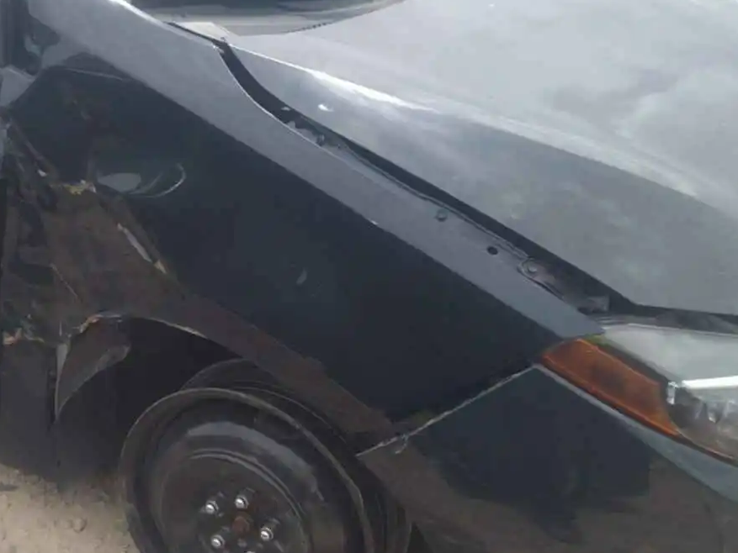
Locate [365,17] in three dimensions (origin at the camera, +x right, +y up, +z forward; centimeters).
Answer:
(-1, 43, 208)

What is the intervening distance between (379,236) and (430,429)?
0.28 m

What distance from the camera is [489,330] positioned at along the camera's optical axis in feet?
5.61

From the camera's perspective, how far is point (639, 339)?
5.48 feet

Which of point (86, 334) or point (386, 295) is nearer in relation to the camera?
point (386, 295)

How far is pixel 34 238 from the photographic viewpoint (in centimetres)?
203

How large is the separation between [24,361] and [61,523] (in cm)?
51

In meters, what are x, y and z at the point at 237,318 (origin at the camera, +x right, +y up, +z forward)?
(-0.20, -0.06, 1.87)

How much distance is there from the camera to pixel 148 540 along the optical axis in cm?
234

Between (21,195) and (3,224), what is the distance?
0.26ft

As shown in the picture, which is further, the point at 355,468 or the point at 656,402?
the point at 355,468

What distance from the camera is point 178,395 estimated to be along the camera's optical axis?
2118 mm

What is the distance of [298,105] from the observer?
1.82 metres

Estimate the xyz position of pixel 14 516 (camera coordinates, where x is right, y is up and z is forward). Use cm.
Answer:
(-73, -49, 255)

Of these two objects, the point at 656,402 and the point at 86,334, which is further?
the point at 86,334

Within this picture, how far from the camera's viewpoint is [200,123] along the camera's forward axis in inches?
71.8

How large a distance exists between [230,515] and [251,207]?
627 millimetres

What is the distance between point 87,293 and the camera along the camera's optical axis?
2.03 metres

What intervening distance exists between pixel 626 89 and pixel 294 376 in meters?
0.70

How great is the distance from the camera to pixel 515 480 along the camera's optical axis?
1.76 meters

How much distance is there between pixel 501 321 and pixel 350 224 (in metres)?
0.24
